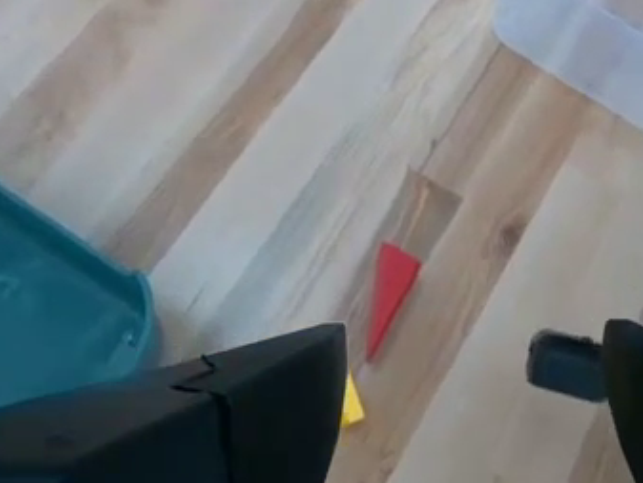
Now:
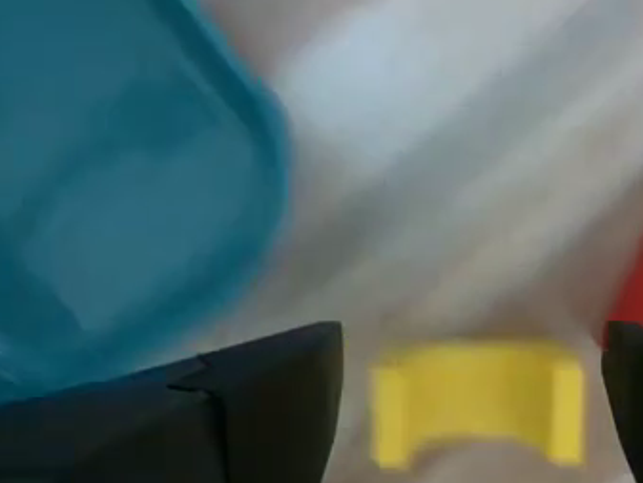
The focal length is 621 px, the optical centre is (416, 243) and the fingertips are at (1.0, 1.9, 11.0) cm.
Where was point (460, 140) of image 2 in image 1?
[256, 280]
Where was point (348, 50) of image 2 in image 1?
[183, 248]
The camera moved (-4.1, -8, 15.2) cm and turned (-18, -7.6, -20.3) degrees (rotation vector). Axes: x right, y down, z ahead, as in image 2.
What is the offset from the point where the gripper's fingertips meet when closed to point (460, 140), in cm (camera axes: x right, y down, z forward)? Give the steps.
Same point in image 1: (256, 280)
Lens distortion: small
Without the rotation = (256, 280) rotated by (18, 7.6, 20.3) degrees = (367, 41)
Disparity in y = 41 - 140 = -99 px
Pixels from centre = 41 - 243 = -202 px
Depth = (focal length · move down - pixels from centre · move ahead) / disparity = (621 · (-8) - (-202) · 15.2) / (-99) = (-4968 - (-3070.4)) / (-99) = -1897.6 / (-99) = 19.2 cm
Right of the camera = (x - centre x) · depth / focal length = (460 - 416) · 19.2 / 621 = 1.4 cm
Down from the camera = (y - centre y) · depth / focal length = (140 - 243) · 19.2 / 621 = -3.2 cm
From the fingertips = (right, down, depth) - fingertips = (1.4, -3.2, 19.2) - (1.0, 1.9, 11.0) = (0.4, -5.1, 8.2) cm
If I closed now, would that point be between the fingertips? no
